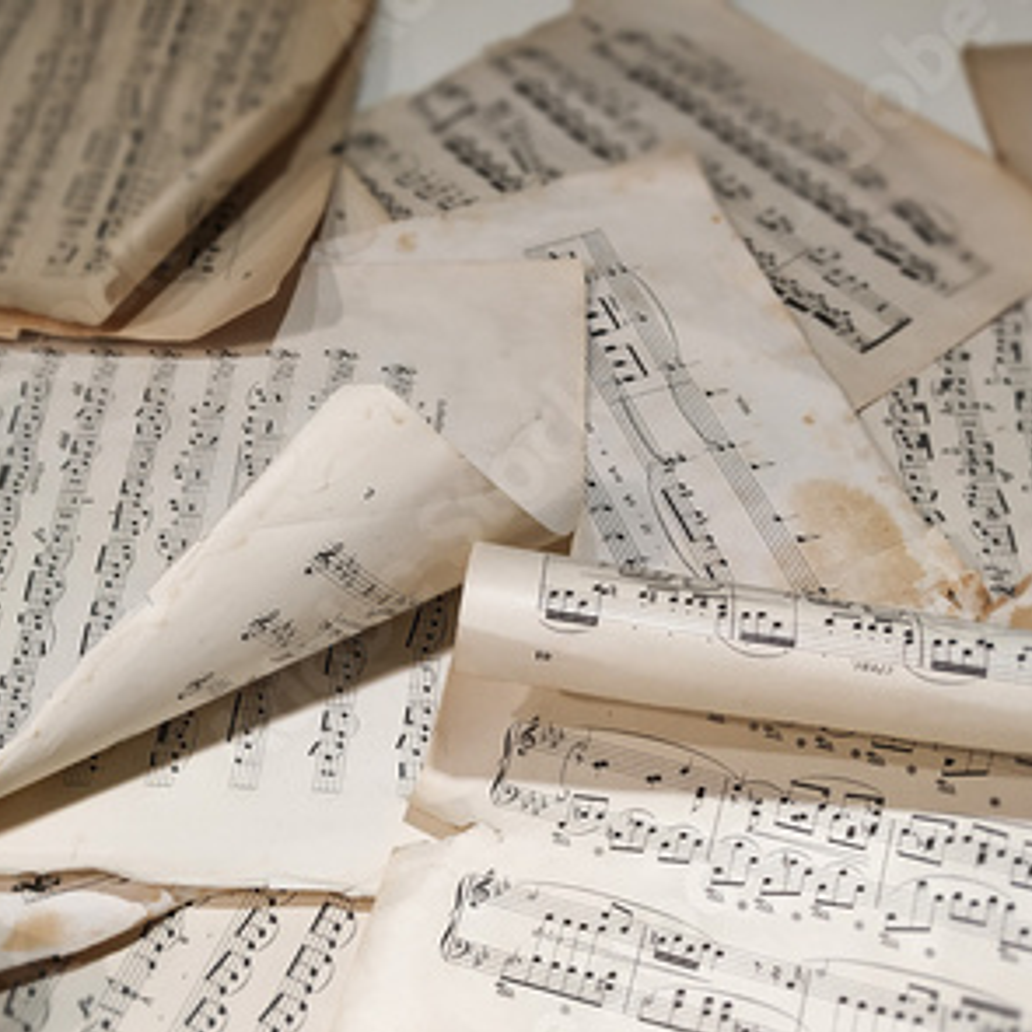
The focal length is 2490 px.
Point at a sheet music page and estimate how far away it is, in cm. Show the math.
Pixel: (704, 393)
Opposite edges: (516, 197), (949, 610)
Apparent size = sqrt((949 - 516)^2 + (610 - 197)^2) = 598 px
Real size ≈ 14.5 cm
Depth = focal length * real size / apparent size = 2490 * 14.5 / 598 = 60.4 cm
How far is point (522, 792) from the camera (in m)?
0.547
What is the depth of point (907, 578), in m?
0.574
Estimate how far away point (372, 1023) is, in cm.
52.5
